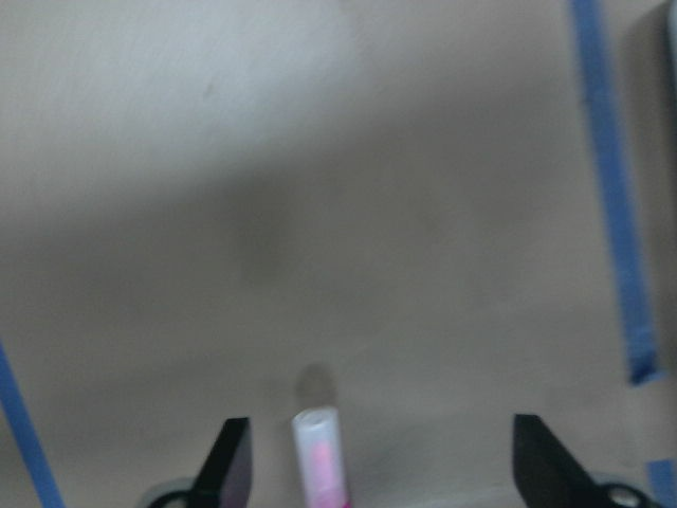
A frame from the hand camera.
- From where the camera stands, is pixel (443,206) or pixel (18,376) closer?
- pixel (443,206)
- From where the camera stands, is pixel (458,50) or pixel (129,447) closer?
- pixel (458,50)
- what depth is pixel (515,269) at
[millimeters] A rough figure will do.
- approx. 171 millimetres
